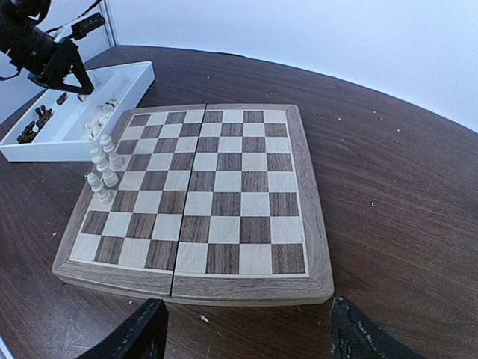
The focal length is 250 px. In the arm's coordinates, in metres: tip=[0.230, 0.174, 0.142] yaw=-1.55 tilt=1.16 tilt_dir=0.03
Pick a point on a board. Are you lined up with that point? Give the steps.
Board: at (213, 221)
Where the gripper would land if lowered vertically: (250, 342)
Offset right in the image ≈ -0.035 m
Offset up in the image ≈ 0.115 m
Image right, in the arm's axes = (cos(yaw), sin(yaw)) = (cos(-1.55), sin(-1.55)) = (0.021, -1.000)
Image up, in the arm's axes = (-sin(yaw), cos(yaw)) = (1.000, 0.021)
Move = offset right * image right + offset up * image up = -0.035 * (0.021, -1.000) + 0.115 * (1.000, 0.021) = (0.114, 0.037) m
Goal = tip + move = (0.230, 0.174) + (0.114, 0.037) = (0.344, 0.211) m
Distance to move = sqrt(0.114^2 + 0.037^2) = 0.120 m
Lined up (within 0.02 m)? 0.120 >= 0.02, so no
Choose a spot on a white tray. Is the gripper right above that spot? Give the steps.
White tray: at (62, 140)
Where the gripper would land if lowered vertically: (250, 342)
Offset right in the image ≈ -0.292 m
Offset up in the image ≈ 0.247 m
Image right, in the arm's axes = (cos(yaw), sin(yaw)) = (cos(-1.55), sin(-1.55)) = (0.021, -1.000)
Image up, in the arm's axes = (-sin(yaw), cos(yaw)) = (1.000, 0.021)
Move = offset right * image right + offset up * image up = -0.292 * (0.021, -1.000) + 0.247 * (1.000, 0.021) = (0.241, 0.297) m
Goal = tip + move = (0.230, 0.174) + (0.241, 0.297) = (0.471, 0.471) m
Distance to move = sqrt(0.241^2 + 0.297^2) = 0.382 m
Lined up (within 0.02 m)? 0.382 >= 0.02, so no
